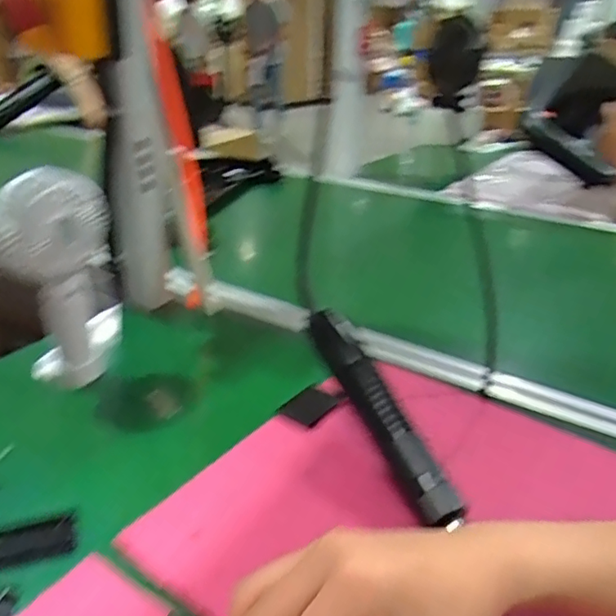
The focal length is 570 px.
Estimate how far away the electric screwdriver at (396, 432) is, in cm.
43.4
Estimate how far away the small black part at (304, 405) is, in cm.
50.4
